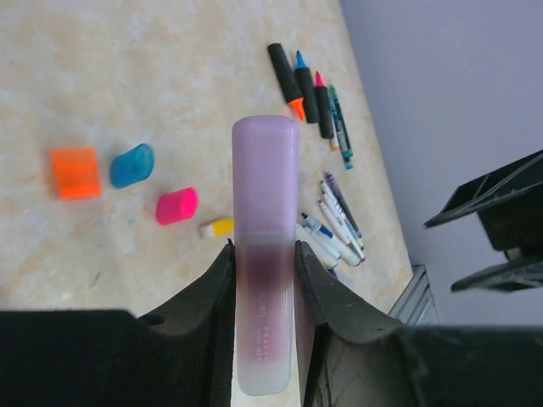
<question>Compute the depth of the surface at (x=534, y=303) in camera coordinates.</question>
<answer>67.9 cm</answer>
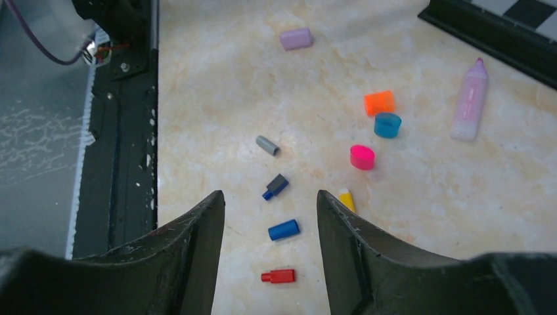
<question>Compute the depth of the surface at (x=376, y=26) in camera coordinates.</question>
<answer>38.1 cm</answer>
